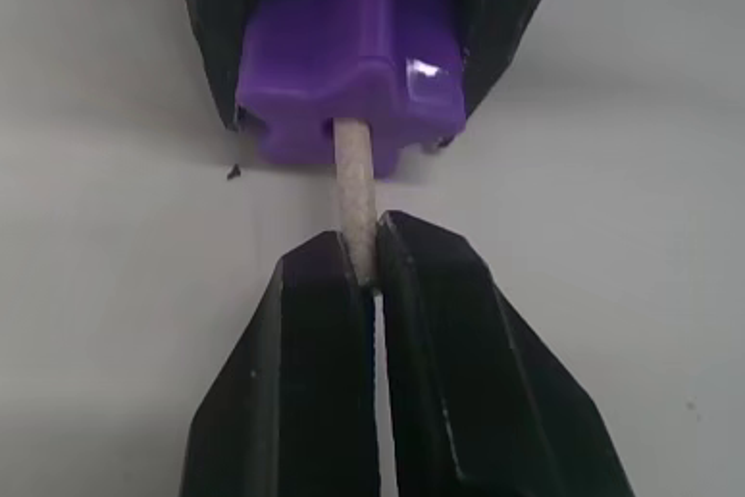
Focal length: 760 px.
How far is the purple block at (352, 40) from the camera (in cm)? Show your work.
True size ≈ 2.9 cm
Endpoints: (243, 49), (452, 33)
Apparent size = sqrt((452 - 243)^2 + (49 - 33)^2) = 210 px
Distance from the camera = focal length * true size / apparent size = 760 * 2.9 / 210 = 10.5 cm
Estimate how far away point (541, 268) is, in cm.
11.1
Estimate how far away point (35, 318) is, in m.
0.100
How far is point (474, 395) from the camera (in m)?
0.064
